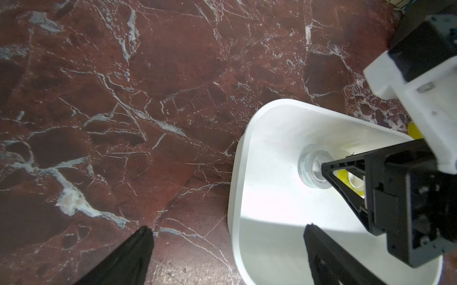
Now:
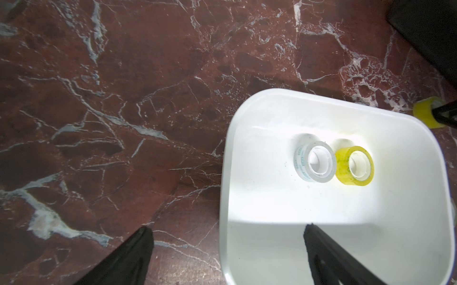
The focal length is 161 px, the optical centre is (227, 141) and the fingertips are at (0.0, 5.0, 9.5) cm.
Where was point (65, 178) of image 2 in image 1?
[92, 162]
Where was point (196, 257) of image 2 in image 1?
[202, 247]
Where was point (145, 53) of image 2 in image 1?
[171, 58]
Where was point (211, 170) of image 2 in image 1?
[221, 168]
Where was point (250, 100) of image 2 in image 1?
[265, 107]
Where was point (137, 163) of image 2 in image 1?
[156, 154]
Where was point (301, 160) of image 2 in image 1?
[305, 167]
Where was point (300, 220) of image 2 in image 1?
[300, 223]
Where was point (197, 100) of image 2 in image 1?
[214, 103]
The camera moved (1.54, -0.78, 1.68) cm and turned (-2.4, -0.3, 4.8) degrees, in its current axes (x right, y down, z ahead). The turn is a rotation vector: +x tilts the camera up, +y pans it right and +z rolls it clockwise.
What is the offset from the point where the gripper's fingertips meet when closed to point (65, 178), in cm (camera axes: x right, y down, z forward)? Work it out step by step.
In image 1: (92, 162)
Lens distortion: small
Corrected for the turn = (92, 162) rotated by (2.4, 0.3, -4.8) degrees = (96, 166)
Disparity in x = 96 - 65 = 31 px
Pixels from centre = 96 - 227 = -131 px
Depth = (focal length × move right - pixels from centre × move ahead) / disparity = (161 × 1.54 - (-131) × 1.68) / 31 = (247.94 - (-220.08)) / 31 = 468.02 / 31 = 15.1 cm
Right of the camera ≈ -15.4 cm
Down from the camera ≈ 3.3 cm
Offset = (right, down, depth) - fingertips = (-15.4, 3.3, 15.1) - (0.0, 5.0, 9.5) = (-15.4, -1.7, 5.6) cm
If I closed now, would that point be between the fingertips? no
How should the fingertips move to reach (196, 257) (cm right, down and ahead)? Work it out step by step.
In image 1: (202, 247)
Lens distortion: small
Corrected for the turn = (202, 247) rotated by (2.4, 0.3, -4.8) degrees = (212, 239)
Disparity in y = 239 - 257 = -18 px
Pixels from centre = 239 - 141 = 98 px
Depth = (focal length × move down - pixels from centre × move ahead) / disparity = (161 × (-0.78) - 98 × 1.68) / (-18) = (-125.58 - 164.64) / (-18) = -290.22 / (-18) = 16.1 cm
Right of the camera ≈ -3.2 cm
Down from the camera ≈ 10.9 cm
Offset = (right, down, depth) - fingertips = (-3.2, 10.9, 16.1) - (0.0, 5.0, 9.5) = (-3.2, 5.9, 6.6) cm
If I closed now, would that point be between the fingertips? no
